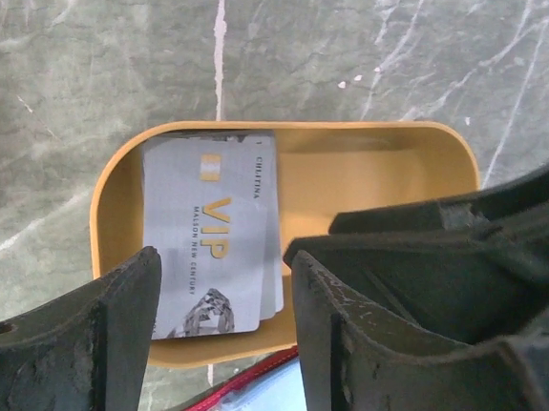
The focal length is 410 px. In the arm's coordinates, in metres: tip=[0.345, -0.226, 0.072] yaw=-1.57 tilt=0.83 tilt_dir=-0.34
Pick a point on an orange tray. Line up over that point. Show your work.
Orange tray: at (354, 166)
Going straight down, the gripper lands at: (204, 240)
Offset right in the image ≈ 0.093 m
Offset up in the image ≈ 0.032 m
Image right, in the arm's axes = (cos(yaw), sin(yaw)) = (cos(-1.57), sin(-1.57)) = (0.001, -1.000)
Image up, in the arm's axes = (-sin(yaw), cos(yaw)) = (1.000, 0.001)
Move = offset right · image right + offset up · image up = 0.093 · (0.001, -1.000) + 0.032 · (1.000, 0.001) = (0.032, -0.093) m
Goal = tip + move = (0.345, -0.226) + (0.032, -0.093) = (0.377, -0.319) m
Distance to move = √(0.032² + (-0.093)²) = 0.098 m
Lined up to begin with (within 0.02 m)? 0.098 ≥ 0.02, so no
